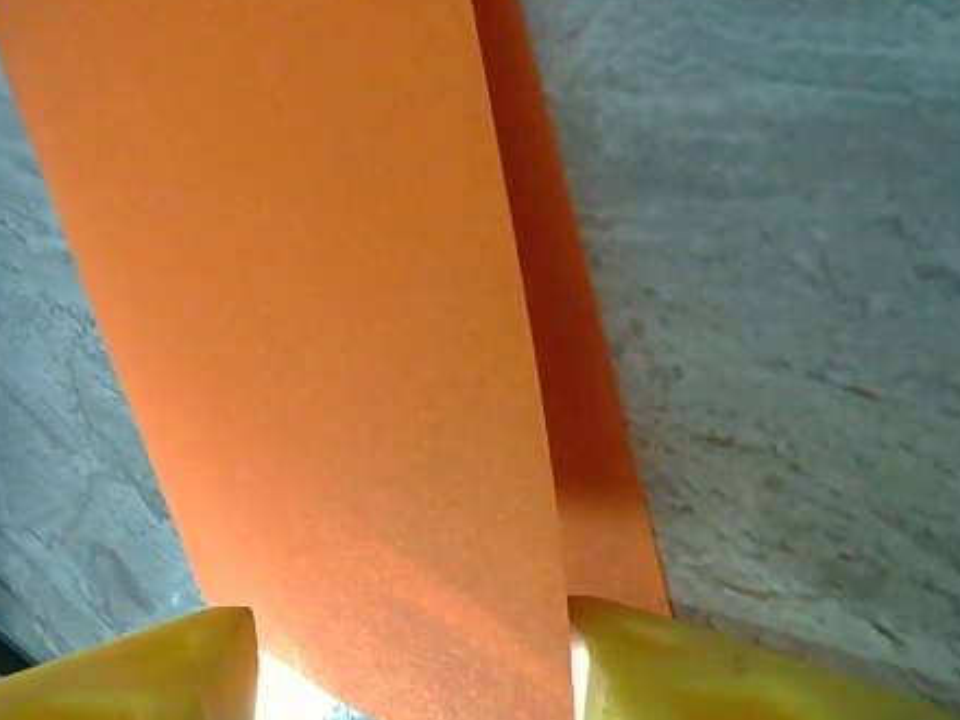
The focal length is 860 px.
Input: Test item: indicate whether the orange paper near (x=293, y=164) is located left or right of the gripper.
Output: left
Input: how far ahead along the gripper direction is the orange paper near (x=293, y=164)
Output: 0.031 m
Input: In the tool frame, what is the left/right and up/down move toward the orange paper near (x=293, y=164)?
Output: left 0.013 m, then up 0.045 m
